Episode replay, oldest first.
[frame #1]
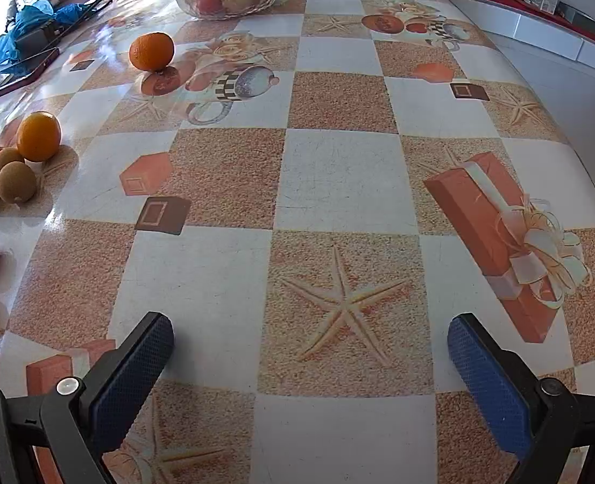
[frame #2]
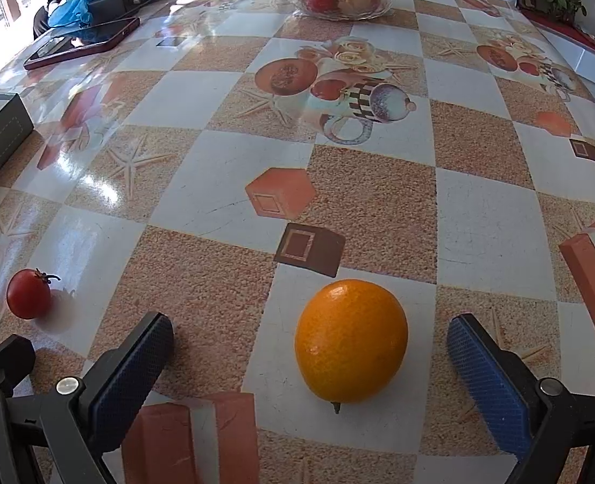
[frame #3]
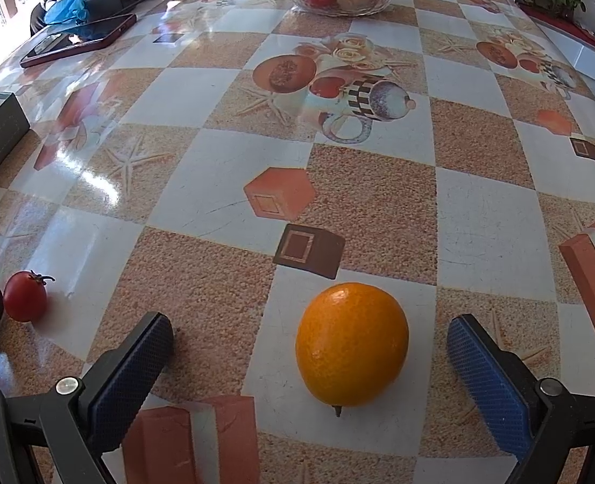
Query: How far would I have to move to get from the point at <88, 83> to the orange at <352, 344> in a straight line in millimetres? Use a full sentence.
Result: The distance from the point at <88, 83> to the orange at <352, 344> is 275 mm.
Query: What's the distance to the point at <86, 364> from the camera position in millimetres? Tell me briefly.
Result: The point at <86, 364> sits 106 mm from the camera.
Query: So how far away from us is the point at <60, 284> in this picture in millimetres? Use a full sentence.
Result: Judging by eye, the point at <60, 284> is 123 mm from the camera.
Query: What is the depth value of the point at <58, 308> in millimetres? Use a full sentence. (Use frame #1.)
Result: In camera coordinates, the point at <58, 308> has a depth of 119 mm.
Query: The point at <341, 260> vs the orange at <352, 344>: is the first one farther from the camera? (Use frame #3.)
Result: yes
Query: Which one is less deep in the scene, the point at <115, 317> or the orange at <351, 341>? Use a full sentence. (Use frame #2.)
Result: Of the point at <115, 317> and the orange at <351, 341>, the lower depth value goes to the orange at <351, 341>.
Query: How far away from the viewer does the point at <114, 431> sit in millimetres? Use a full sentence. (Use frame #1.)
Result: The camera is separated from the point at <114, 431> by 65 mm.
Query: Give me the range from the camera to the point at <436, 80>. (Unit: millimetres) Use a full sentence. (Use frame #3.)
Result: Looking through the camera, the point at <436, 80> is about 198 mm away.
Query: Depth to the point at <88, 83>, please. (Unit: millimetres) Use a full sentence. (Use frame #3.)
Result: Measured from the camera, the point at <88, 83> is 212 mm away.
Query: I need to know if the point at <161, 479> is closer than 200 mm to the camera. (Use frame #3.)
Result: yes
